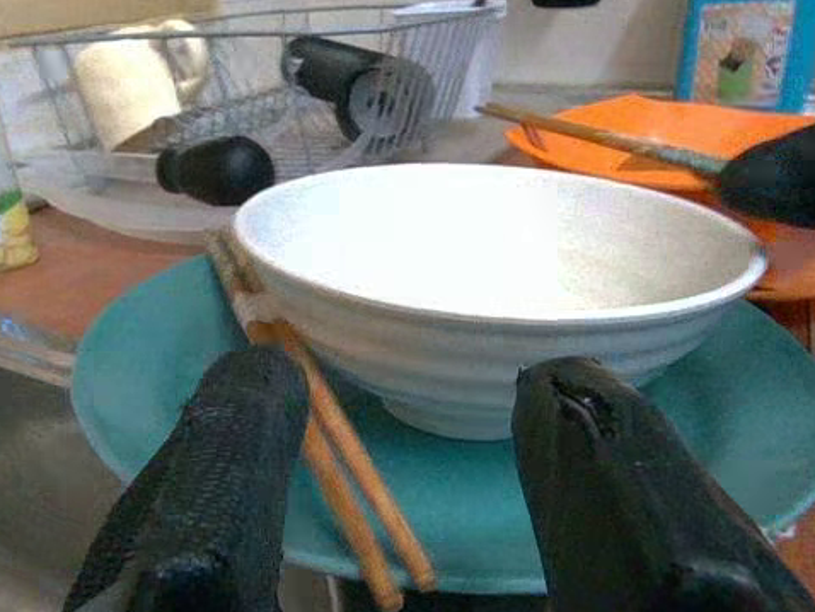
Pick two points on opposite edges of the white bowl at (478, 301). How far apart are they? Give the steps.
Real size ~ 11.7 cm
Edges: (271, 295), (724, 310)
Apparent size = sqrt((724 - 271)**2 + (310 - 295)**2) = 453 px
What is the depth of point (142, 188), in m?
0.478
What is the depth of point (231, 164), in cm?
40.8
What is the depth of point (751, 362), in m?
0.221
